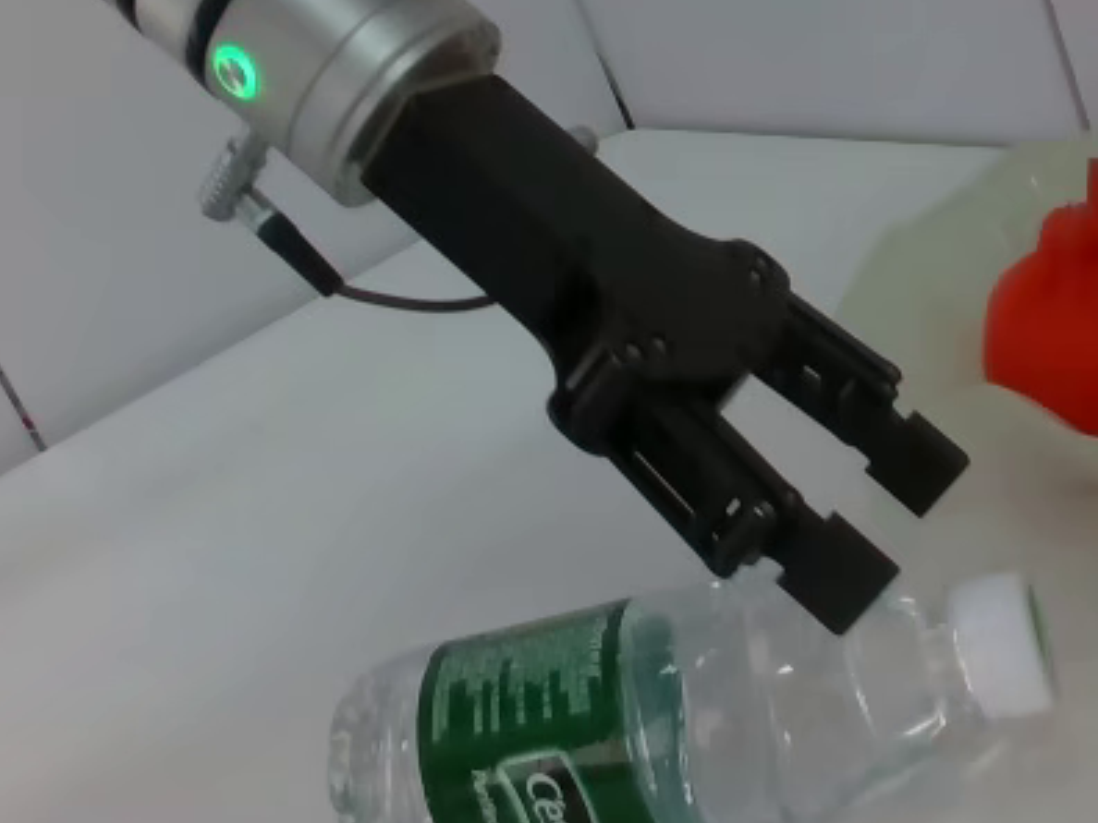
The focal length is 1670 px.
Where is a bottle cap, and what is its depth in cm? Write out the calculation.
Location: (996, 619)
Endpoints: (987, 578), (1014, 716)
Apparent size = sqrt((1014 - 987)^2 + (716 - 578)^2) = 141 px
Real size ≈ 3.1 cm
Distance from the camera = focal length * real size / apparent size = 1670 * 3.1 / 141 = 36.7 cm
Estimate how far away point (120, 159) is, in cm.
93.8
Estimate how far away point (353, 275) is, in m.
1.017
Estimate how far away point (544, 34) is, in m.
1.068
